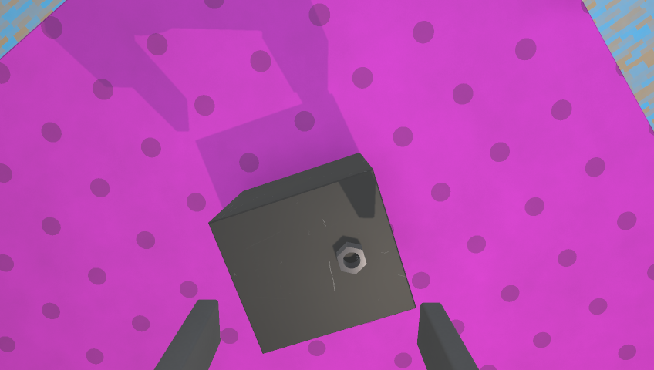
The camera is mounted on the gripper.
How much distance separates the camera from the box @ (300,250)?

I'd say 0.22 metres.

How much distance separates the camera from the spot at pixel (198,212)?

I'd say 0.31 metres.

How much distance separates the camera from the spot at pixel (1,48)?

I'd say 0.93 metres.

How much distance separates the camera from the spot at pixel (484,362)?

I'd say 0.34 metres.

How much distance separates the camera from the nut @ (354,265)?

I'd say 0.22 metres.

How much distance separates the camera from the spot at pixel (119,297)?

I'd say 0.33 metres.

